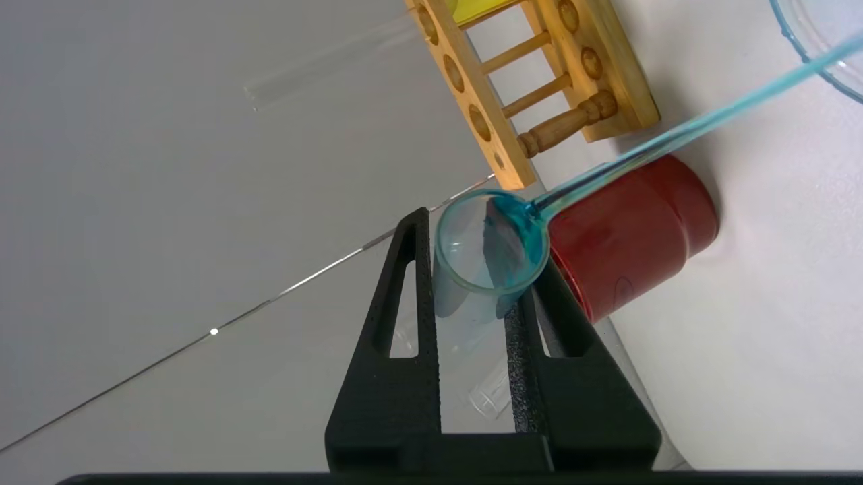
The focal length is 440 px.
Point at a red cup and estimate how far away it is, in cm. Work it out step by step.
Position in the image: (628, 234)
Opposite edges: (607, 186), (663, 281)
Apparent span = sqrt((663 - 607)^2 + (281 - 186)^2) = 110 px
Actual span: about 6.2 cm
Distance from the camera = focal length * actual span / apparent span = 440 * 6.2 / 110 = 24.8 cm
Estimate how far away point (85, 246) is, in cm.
40.9
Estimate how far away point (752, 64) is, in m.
0.175
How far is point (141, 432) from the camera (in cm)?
43.6
